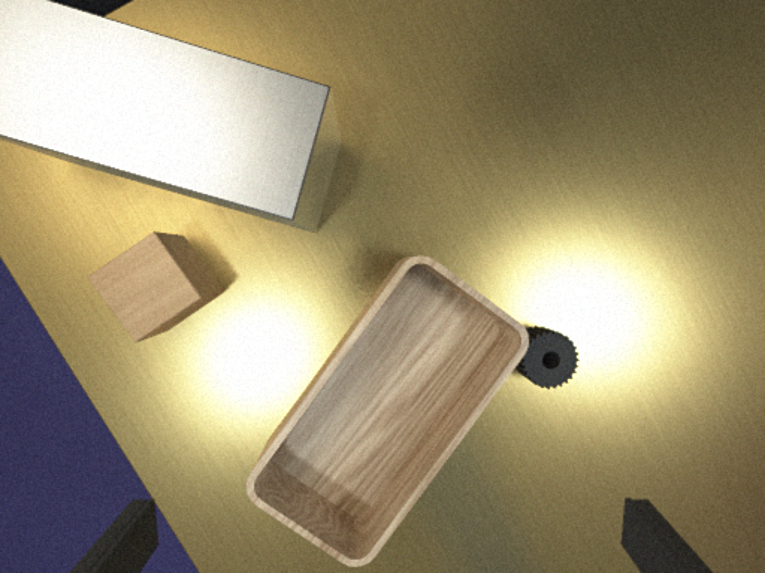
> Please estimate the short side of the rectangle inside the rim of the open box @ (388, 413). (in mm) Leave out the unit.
72
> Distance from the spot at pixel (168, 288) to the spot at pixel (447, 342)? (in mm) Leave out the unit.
160
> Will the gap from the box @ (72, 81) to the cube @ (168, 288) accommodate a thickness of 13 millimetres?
Yes.
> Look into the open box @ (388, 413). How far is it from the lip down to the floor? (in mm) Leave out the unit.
43
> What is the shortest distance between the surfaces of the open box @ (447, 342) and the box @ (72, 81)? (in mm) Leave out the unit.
50
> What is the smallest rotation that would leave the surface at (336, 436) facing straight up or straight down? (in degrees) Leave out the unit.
0
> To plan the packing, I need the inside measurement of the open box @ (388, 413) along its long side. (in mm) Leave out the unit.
150
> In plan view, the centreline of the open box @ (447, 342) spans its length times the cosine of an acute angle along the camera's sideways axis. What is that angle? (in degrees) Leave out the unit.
54
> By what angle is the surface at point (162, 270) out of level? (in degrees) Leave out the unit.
0
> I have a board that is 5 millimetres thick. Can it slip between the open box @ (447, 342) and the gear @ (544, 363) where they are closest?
Yes.
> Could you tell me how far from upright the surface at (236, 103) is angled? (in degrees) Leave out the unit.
90
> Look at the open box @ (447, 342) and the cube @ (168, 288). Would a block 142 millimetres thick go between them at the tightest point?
No.
